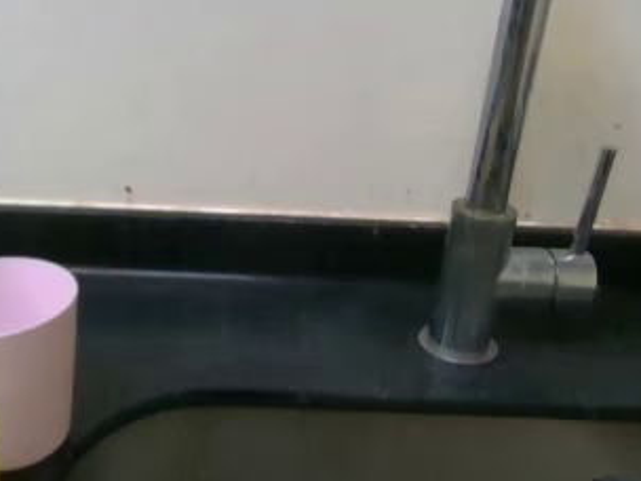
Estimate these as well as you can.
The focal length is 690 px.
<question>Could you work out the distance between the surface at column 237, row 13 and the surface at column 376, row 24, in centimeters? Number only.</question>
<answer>9.0</answer>
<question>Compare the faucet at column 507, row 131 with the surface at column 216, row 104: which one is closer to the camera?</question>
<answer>faucet at column 507, row 131</answer>
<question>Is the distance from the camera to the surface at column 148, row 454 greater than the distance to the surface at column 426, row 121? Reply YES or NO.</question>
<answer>NO</answer>
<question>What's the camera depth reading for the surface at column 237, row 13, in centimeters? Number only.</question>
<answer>44.5</answer>
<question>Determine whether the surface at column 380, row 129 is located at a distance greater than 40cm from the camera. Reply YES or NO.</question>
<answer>YES</answer>
